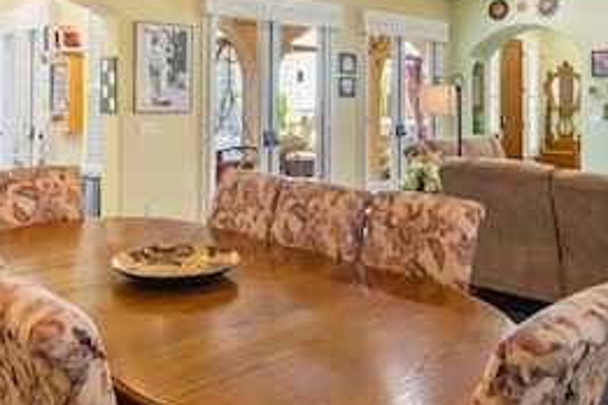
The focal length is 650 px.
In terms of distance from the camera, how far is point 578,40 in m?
7.56

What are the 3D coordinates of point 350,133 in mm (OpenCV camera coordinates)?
(524, -808, 7321)

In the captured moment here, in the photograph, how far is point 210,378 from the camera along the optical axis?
1.55 metres

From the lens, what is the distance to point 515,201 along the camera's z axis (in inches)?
155

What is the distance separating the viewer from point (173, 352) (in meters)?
1.68

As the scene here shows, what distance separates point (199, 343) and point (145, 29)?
4.05 m

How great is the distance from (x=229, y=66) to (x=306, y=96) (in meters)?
1.12

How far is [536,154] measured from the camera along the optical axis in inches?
374

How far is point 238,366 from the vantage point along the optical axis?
161cm

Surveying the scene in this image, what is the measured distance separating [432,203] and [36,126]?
586cm

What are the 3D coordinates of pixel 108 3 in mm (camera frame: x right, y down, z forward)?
(-1557, -1591, 4965)

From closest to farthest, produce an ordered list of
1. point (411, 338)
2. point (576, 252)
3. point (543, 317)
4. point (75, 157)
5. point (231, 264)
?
1. point (543, 317)
2. point (411, 338)
3. point (231, 264)
4. point (576, 252)
5. point (75, 157)

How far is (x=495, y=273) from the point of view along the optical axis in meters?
4.20

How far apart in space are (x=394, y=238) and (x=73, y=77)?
15.4 feet

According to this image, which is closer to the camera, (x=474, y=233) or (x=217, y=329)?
(x=217, y=329)

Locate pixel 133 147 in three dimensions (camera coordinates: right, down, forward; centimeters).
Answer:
(-140, -47, 534)

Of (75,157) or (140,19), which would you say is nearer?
(140,19)

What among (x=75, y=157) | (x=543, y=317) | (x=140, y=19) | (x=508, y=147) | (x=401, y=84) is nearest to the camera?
(x=543, y=317)

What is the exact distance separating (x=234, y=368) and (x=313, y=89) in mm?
5622

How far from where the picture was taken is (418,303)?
2.04 meters

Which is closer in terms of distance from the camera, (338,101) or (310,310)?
(310,310)

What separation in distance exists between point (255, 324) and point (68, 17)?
5607mm

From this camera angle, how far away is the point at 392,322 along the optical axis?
1.89m
